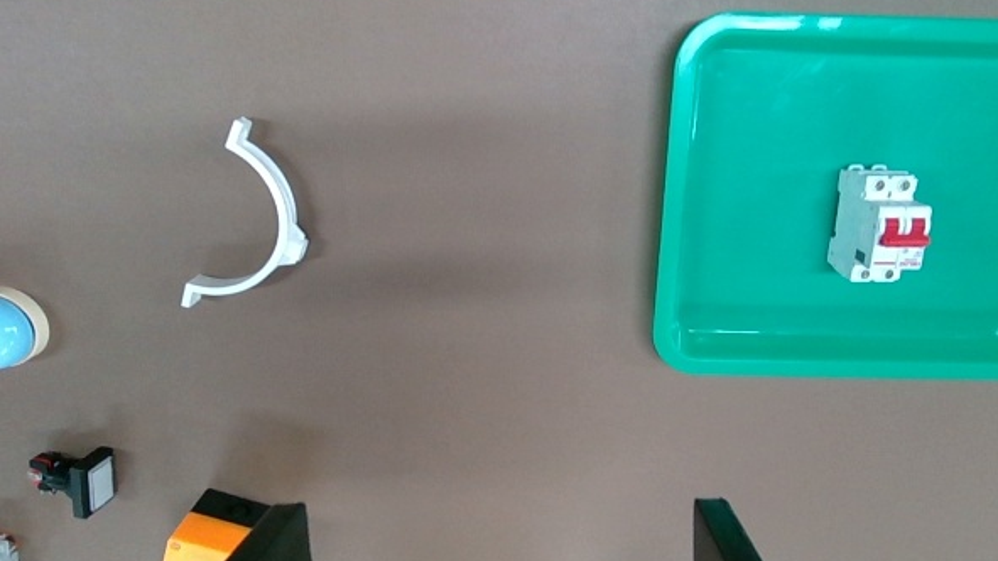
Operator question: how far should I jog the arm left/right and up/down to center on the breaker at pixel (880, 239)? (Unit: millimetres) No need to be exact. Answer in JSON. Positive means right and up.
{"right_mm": 237, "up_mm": 52}
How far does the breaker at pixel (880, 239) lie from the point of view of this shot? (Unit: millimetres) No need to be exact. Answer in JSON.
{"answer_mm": 432}
